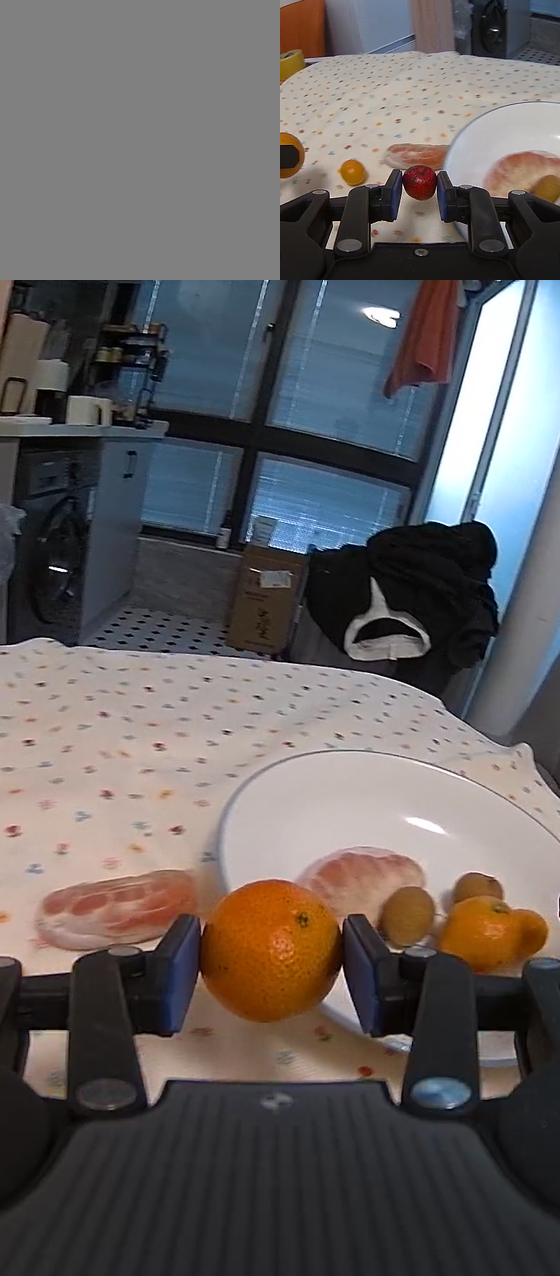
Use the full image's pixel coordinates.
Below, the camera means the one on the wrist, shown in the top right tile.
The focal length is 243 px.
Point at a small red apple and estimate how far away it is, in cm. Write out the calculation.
Position in the image: (419, 182)
Edge pixels: (420, 165), (420, 200)
Apparent size = 200 - 165 = 35 px
Actual size ≈ 2.0 cm
Distance = focal length · actual size / apparent size = 243 · 2.0 / 35 = 13.9 cm
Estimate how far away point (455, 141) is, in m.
0.214
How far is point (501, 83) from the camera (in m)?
0.376
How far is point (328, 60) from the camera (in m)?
0.558
